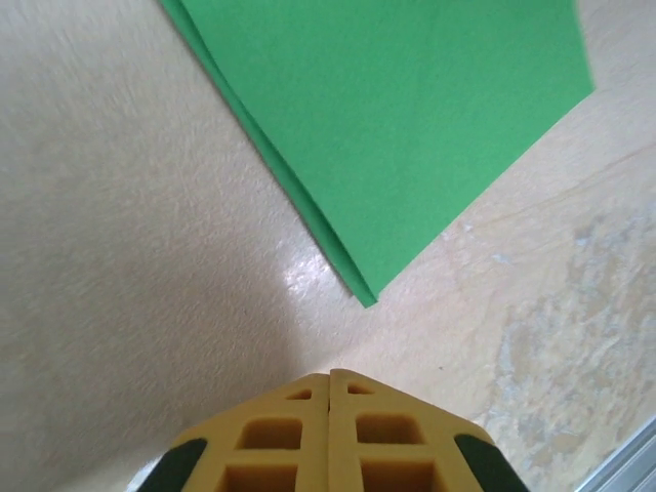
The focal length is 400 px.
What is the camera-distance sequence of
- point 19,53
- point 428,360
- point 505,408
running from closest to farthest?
point 19,53, point 428,360, point 505,408

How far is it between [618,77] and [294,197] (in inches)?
4.62

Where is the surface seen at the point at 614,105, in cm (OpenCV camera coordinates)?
(9.6, -4.6, 13.1)

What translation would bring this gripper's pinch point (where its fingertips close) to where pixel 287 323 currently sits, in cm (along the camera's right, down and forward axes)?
(-1.0, -1.5, 0.3)

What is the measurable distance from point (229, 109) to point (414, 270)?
0.064 m

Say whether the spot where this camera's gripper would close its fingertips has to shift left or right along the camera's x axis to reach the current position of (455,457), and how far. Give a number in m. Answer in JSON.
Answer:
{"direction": "right", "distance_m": 0.018}

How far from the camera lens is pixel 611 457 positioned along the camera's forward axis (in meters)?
0.198

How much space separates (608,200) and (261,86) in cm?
13.2

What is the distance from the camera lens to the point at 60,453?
0.267 ft

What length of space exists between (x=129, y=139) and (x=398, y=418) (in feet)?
0.231

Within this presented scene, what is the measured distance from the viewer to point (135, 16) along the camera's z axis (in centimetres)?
6.8

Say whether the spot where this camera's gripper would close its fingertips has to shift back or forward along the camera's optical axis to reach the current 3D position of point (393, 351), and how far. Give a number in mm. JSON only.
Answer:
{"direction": "forward", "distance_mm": 21}

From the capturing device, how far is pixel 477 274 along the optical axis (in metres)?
0.122

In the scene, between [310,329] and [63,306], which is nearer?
[63,306]

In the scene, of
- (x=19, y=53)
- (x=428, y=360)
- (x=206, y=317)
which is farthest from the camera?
(x=428, y=360)

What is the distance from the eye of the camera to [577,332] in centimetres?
15.6

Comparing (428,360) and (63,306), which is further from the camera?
(428,360)

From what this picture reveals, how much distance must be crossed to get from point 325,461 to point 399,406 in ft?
0.067

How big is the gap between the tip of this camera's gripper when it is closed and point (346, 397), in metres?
0.018

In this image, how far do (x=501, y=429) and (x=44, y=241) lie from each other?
15.8cm

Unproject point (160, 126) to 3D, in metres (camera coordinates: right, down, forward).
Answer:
(-0.031, -0.022, 0.074)

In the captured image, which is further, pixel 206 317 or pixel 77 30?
pixel 206 317

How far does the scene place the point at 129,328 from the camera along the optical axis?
81mm

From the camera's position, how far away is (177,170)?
0.078 m

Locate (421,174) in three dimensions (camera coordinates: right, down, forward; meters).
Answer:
(0.025, -0.018, 0.104)

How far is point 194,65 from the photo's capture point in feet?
0.244

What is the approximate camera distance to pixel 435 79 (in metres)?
0.098
